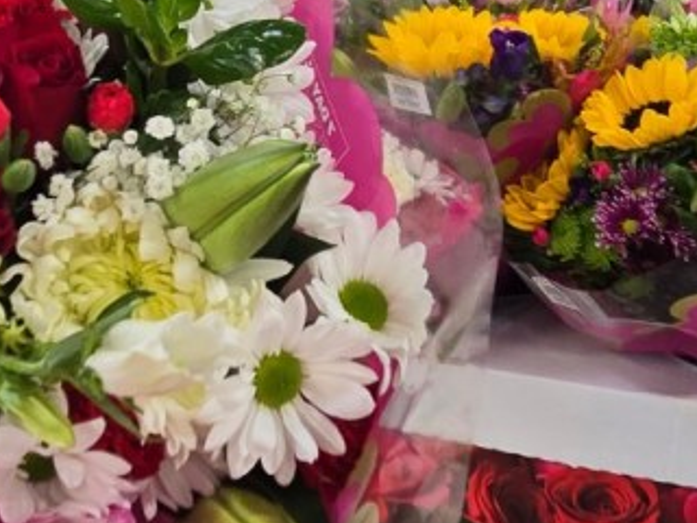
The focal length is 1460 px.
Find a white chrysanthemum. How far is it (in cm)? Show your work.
Location: (288, 391)
Edge pixels: (231, 476), (336, 321)
Size in the image = √((336 − 231)² + (476 − 321)²) = 187 px
Actual size ≈ 6.5 cm
Distance = focal length × actual size ÷ size in the image = 1460 × 6.5 ÷ 187 = 50.7 cm
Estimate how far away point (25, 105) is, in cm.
52.5
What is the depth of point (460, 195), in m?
0.63
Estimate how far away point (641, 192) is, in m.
0.72
